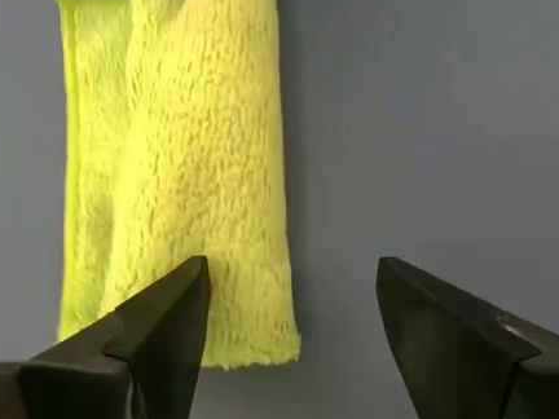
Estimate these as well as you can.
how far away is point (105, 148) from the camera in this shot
approximately 137 mm
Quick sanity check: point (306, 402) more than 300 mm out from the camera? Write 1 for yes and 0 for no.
0
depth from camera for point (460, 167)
approximately 128 mm
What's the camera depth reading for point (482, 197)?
approximately 124 mm
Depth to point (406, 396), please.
approximately 115 mm
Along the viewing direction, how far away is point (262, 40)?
approximately 125 mm
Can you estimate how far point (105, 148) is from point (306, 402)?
approximately 102 mm
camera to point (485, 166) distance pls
approximately 127 mm
